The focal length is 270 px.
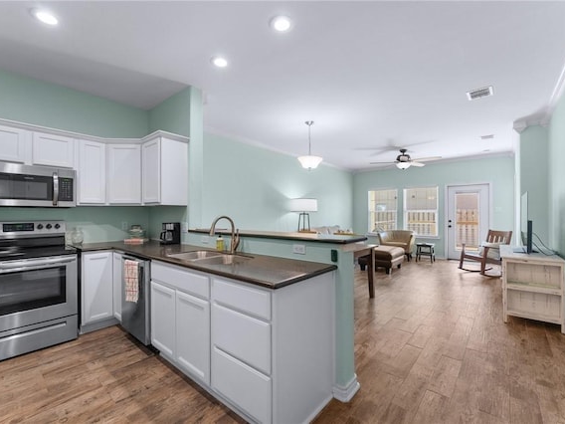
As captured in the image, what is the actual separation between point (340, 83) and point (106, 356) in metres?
3.56

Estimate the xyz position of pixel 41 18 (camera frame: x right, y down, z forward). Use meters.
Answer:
(-1.83, -1.47, 2.01)

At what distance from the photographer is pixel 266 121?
4.35 metres

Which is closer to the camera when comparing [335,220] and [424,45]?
[424,45]

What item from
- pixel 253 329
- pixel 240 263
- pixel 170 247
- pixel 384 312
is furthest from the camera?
pixel 384 312

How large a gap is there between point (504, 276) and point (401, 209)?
5.03 metres

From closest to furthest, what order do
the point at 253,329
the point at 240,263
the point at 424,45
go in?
the point at 253,329 → the point at 240,263 → the point at 424,45

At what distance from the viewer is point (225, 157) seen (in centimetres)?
493

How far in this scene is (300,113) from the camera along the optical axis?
3977 millimetres

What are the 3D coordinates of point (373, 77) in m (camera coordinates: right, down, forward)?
(0.96, -1.43, 2.92)

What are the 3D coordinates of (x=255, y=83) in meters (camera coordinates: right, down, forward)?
(-0.31, -1.45, 3.05)

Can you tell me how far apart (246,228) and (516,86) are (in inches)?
171

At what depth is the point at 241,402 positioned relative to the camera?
5.33 feet

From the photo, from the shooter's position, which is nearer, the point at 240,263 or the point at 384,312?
the point at 240,263

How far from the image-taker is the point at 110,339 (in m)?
2.67

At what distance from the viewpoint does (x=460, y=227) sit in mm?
7324

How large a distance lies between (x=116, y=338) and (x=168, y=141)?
7.01 ft

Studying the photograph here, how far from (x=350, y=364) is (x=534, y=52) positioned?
3.13 meters

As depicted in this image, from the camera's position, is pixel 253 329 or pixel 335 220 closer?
pixel 253 329

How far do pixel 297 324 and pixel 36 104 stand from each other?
3574 millimetres

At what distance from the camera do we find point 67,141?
2.86 m

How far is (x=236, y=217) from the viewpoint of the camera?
5.07 m

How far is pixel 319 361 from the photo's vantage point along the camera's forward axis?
1.77 m
